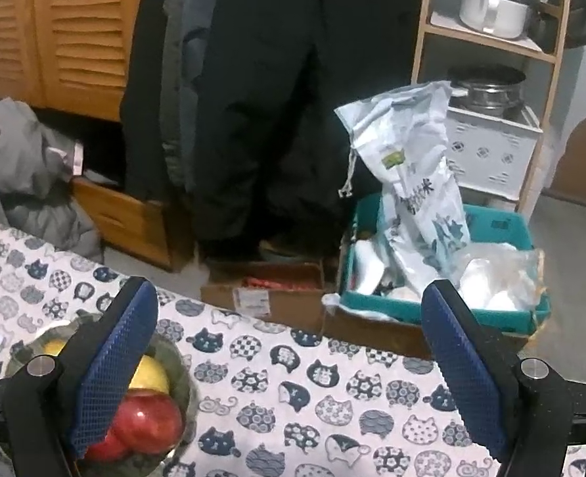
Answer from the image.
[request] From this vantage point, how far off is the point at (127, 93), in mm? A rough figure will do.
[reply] The point at (127, 93) has a depth from the camera of 695 millimeters.
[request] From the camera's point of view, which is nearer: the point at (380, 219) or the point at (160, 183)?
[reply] Between the point at (380, 219) and the point at (160, 183), the lens is nearest to the point at (380, 219).
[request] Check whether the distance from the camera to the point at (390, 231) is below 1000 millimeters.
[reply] yes
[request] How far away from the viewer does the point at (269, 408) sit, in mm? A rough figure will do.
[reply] The point at (269, 408) appears at a camera distance of 417 millimeters.
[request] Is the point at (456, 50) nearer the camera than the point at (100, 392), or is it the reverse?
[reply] Of the point at (456, 50) and the point at (100, 392), the lower depth value goes to the point at (100, 392).
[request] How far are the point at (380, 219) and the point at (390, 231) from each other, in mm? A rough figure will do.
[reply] The distance from the point at (380, 219) to the point at (390, 231) is 35 millimeters.
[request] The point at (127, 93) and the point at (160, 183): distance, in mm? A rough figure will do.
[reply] The distance separating the point at (127, 93) and the point at (160, 183) is roughly 189 millimeters.
